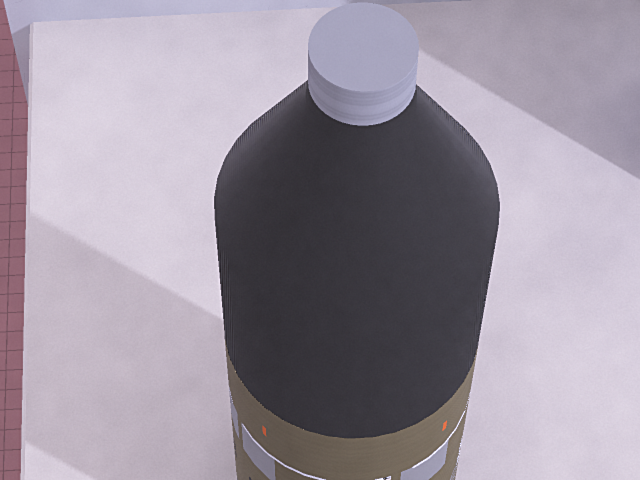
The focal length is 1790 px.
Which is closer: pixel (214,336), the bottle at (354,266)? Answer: the bottle at (354,266)
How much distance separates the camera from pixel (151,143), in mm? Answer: around 842 millimeters
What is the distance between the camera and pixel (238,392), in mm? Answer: around 618 millimeters
